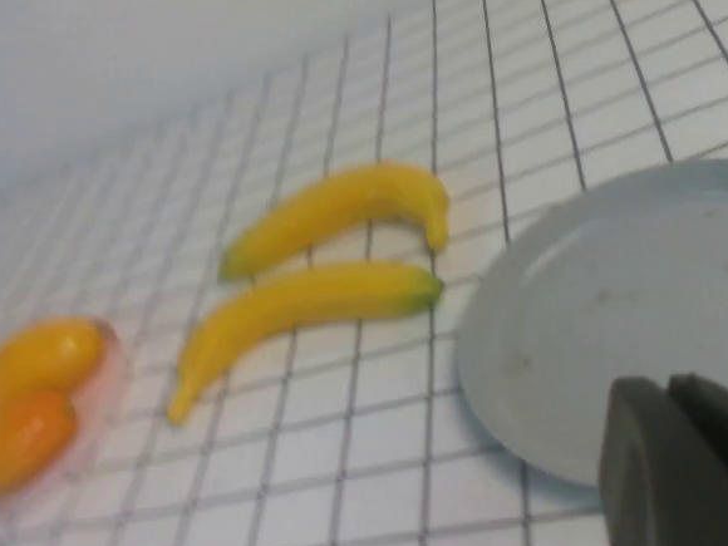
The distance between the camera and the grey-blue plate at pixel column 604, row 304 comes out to 376 millimeters.
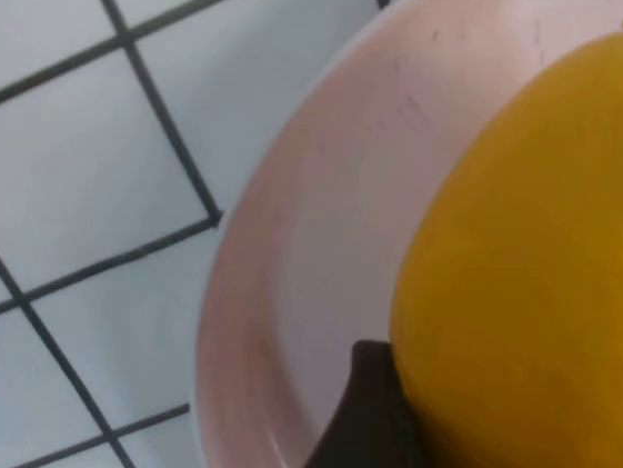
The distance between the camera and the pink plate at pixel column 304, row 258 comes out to 144 millimeters.
